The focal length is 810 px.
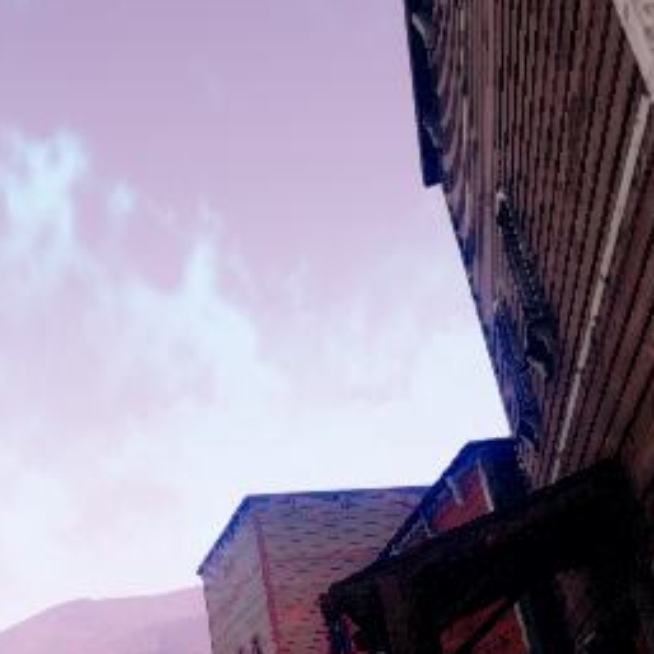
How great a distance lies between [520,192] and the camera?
784cm

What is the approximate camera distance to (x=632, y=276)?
16.4 ft

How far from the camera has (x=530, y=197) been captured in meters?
7.39

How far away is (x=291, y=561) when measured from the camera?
24.1 meters

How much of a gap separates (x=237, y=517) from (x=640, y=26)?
23.6 m

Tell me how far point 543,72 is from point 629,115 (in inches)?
64.8

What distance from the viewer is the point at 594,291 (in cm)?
593

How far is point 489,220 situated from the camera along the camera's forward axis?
9.80 metres

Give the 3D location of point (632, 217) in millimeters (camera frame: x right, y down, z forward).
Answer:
(1583, -505, 4810)

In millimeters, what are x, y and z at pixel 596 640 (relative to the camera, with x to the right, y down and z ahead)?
(2839, 3329, 8469)

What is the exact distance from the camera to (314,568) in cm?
2418

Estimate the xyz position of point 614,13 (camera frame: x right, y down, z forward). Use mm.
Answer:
(1342, -1420, 4605)

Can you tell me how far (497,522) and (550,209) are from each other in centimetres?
238

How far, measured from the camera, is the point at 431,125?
42.2ft

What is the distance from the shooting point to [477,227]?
36.1 feet
